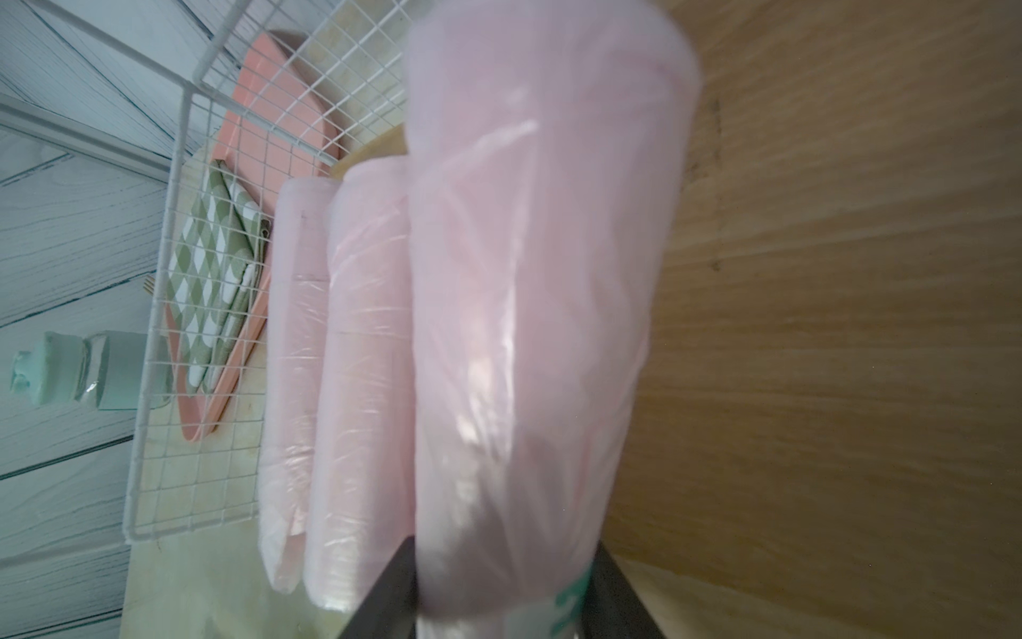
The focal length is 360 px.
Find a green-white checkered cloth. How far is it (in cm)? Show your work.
Pixel: (197, 285)
Edge pixels: (187, 387), (236, 178)
Apparent size = √((236 − 187)² + (387 − 178)²) = 215 px
Physical size ≈ 18.9 cm
Depth = focal length × physical size / apparent size = 360 × 18.9 / 215 = 31.6 cm
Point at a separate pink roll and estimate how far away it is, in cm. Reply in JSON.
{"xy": [296, 322], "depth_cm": 14.0}
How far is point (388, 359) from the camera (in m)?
0.104
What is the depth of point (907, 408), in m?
0.071
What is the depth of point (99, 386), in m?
0.349
